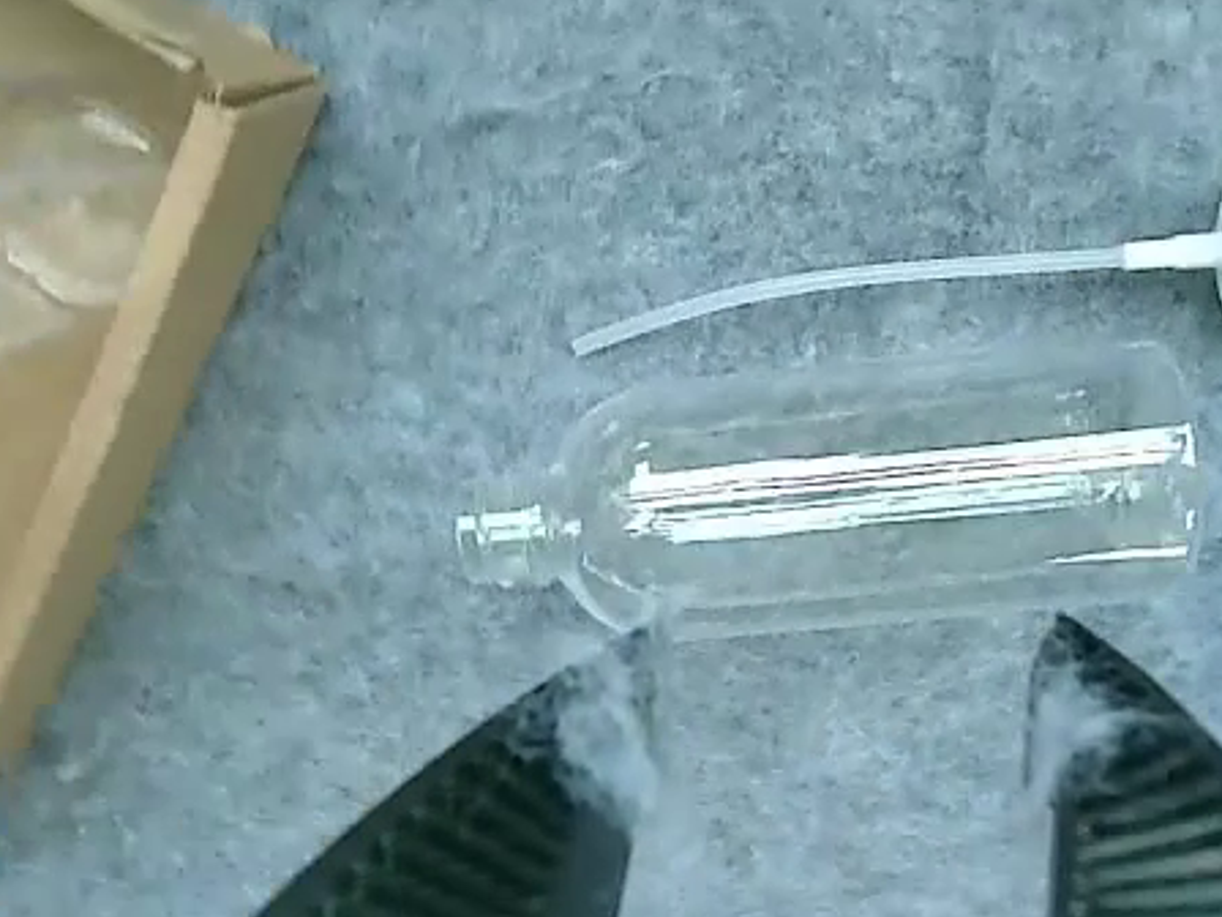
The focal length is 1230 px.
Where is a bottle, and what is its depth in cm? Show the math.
Pixel: (939, 487)
Edges: (456, 529), (1197, 464)
Size in pixels = sqrt((1197 - 456)^2 + (529 - 464)^2) = 744 px
Real size: about 13.0 cm
Depth = focal length * real size / size in pixels = 1230 * 13.0 / 744 = 21.5 cm
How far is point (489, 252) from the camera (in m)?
0.203
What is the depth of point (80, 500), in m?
0.177
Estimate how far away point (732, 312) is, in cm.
20.4
